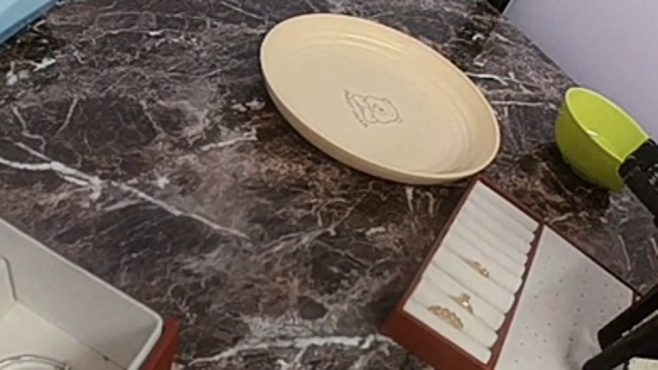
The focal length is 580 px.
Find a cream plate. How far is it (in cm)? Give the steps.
Position in the image: (372, 95)
Edge pixels: (263, 42), (494, 158)
Span in the image = sqrt((494 - 263)**2 + (158 - 42)**2) = 258 px
Actual span ~ 19.7 cm
Depth = focal length * actual span / span in the image = 580 * 19.7 / 258 = 44.3 cm
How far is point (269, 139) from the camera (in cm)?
38.7
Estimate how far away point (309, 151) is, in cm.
39.3
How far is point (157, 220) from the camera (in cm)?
31.2
